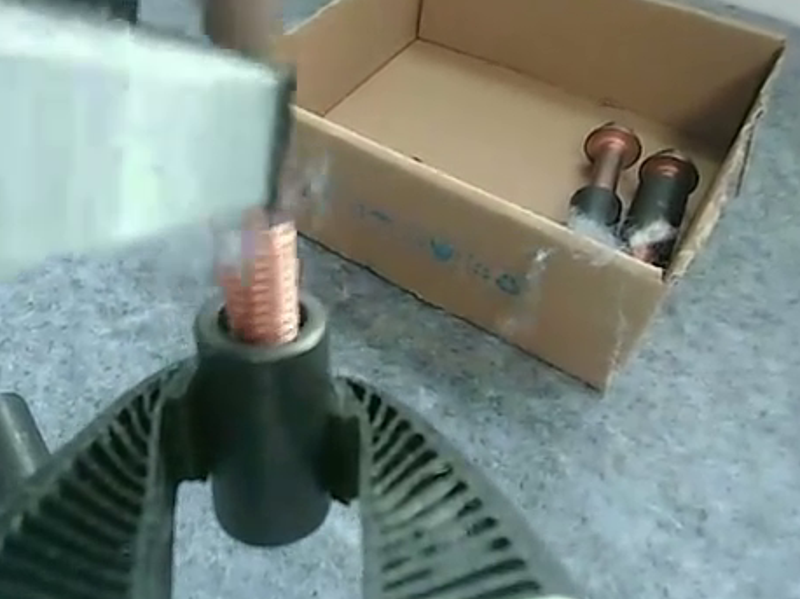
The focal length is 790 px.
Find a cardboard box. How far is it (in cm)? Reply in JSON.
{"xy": [458, 77], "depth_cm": 35.7}
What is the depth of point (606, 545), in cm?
20.3
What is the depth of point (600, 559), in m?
0.200
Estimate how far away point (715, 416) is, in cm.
23.1
